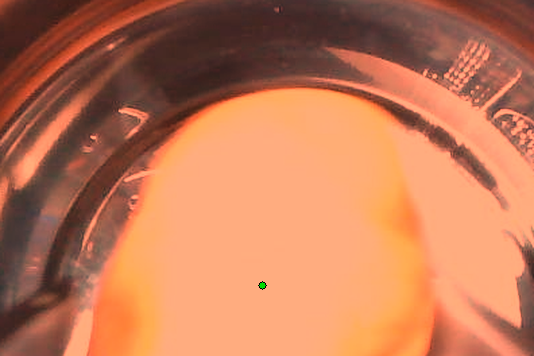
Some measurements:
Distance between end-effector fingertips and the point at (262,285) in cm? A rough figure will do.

5 cm.

